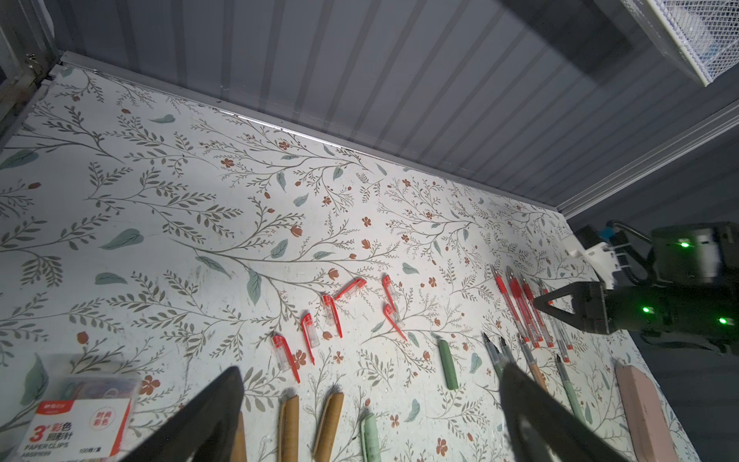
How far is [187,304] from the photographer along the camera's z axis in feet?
0.846

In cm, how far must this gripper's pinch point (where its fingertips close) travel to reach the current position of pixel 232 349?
21.9

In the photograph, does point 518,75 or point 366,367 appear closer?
point 366,367

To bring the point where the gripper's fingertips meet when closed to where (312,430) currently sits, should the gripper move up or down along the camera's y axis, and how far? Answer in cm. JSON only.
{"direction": "down", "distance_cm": 13.5}

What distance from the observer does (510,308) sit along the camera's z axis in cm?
47.2

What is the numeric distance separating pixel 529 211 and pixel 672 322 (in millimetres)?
428

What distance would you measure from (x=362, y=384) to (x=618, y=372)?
58.5 cm

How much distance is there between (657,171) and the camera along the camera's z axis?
68.3cm

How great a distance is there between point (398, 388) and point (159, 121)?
0.438 metres

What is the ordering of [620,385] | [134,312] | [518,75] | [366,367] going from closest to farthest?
[134,312]
[366,367]
[518,75]
[620,385]

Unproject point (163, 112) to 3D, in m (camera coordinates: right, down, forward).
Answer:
(-0.272, -0.147, 0.342)

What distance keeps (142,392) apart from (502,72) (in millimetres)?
614

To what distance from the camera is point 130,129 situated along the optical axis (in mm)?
311

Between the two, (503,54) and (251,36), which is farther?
(503,54)

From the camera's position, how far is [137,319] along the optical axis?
9.24 inches

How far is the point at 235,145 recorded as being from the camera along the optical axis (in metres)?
0.370

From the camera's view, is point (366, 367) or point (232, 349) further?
point (366, 367)

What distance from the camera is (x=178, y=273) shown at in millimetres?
266

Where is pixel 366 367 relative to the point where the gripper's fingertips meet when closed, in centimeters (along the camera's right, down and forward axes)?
(-0.3, 10.2, 21.5)

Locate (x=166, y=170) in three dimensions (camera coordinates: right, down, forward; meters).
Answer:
(-0.242, -0.068, 0.309)

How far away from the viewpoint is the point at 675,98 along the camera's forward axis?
1.785 feet

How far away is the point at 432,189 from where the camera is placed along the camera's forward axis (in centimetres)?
54.6

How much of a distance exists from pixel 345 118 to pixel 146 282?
1.245 feet

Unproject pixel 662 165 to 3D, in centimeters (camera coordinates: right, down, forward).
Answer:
(76.4, -16.0, 67.3)

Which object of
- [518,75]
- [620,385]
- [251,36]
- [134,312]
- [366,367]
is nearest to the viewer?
[134,312]

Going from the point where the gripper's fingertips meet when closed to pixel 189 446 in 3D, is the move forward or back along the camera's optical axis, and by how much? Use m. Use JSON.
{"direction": "back", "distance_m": 0.027}

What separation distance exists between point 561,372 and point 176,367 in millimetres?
575
